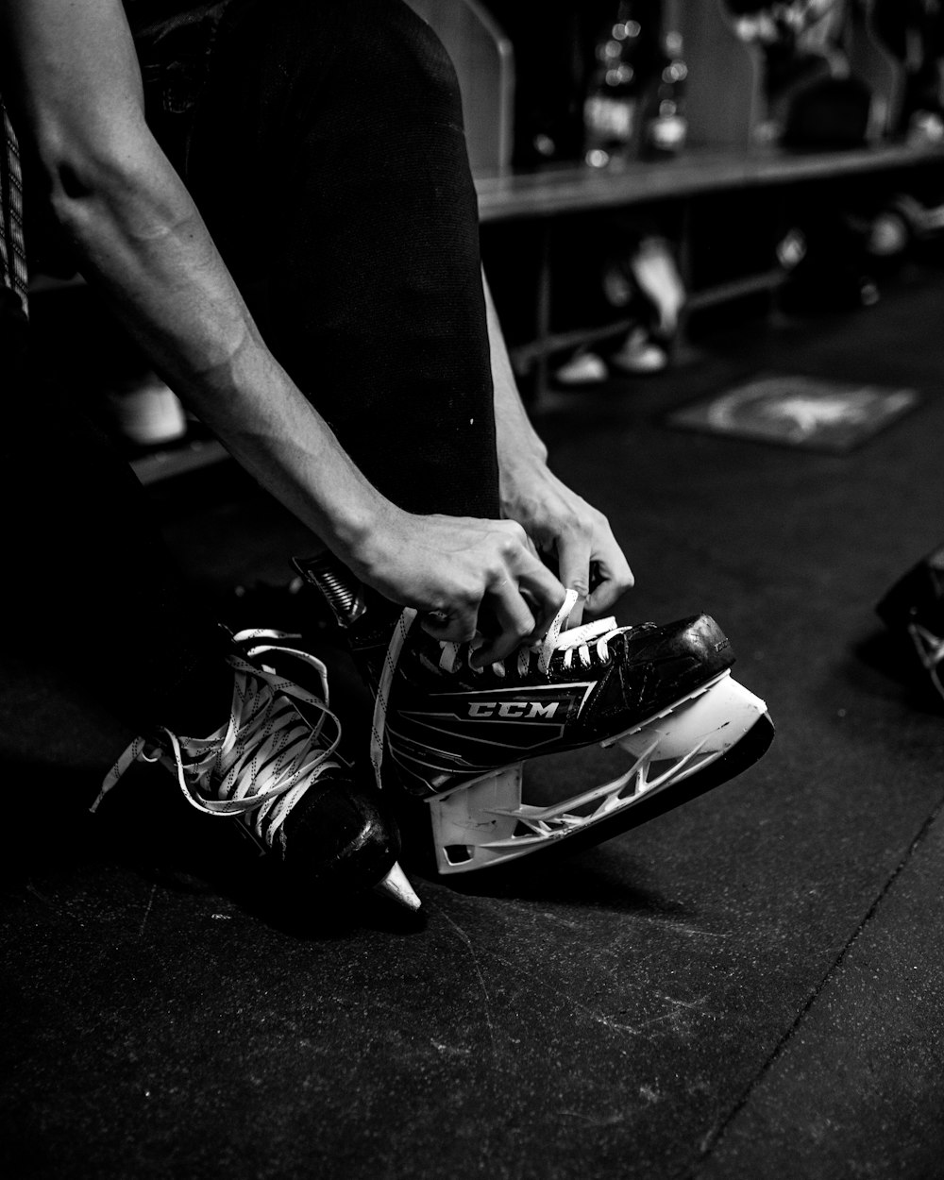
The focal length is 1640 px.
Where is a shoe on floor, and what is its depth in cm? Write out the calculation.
Location: (281, 778)
Opposite edges: (222, 723), (415, 907)
Size in the image = √((415 - 222)² + (907 - 723)²) = 267 px
Real size ≈ 19.0 cm
Distance from the camera = focal length × real size / size in the image = 1640 × 19.0 / 267 = 116.7 cm
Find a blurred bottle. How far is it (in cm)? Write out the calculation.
Location: (666, 102)
Opposite edges: (661, 155), (674, 31)
Size in the image = √((674 - 661)² + (155 - 31)²) = 125 px
Real size ≈ 26.7 cm
Distance from the camera = focal length × real size / size in the image = 1640 × 26.7 / 125 = 350.3 cm
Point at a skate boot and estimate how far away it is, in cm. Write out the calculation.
Location: (546, 714)
Opposite edges: (376, 707), (768, 742)
Size in the image = √((768 - 376)² + (742 - 707)²) = 394 px
Real size ≈ 27.7 cm
Distance from the camera = focal length × real size / size in the image = 1640 × 27.7 / 394 = 115.3 cm
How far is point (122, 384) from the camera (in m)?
2.050
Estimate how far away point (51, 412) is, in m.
1.065
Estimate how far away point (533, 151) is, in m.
3.022
